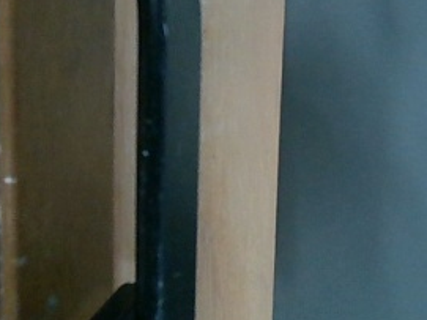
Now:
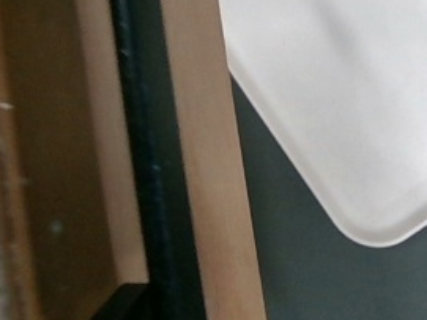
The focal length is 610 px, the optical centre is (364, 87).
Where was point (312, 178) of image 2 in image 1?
out of view
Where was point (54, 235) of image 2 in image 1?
moved
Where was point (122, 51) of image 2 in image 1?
moved
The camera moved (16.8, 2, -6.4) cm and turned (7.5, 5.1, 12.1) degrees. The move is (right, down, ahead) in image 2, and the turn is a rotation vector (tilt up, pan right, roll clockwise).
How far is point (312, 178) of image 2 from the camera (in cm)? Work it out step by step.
In image 1: out of view, so can't triangulate
Depth ≈ 41.6 cm
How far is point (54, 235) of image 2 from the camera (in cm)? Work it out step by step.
In image 1: it moved, so can't triangulate
Depth ≈ 14.3 cm
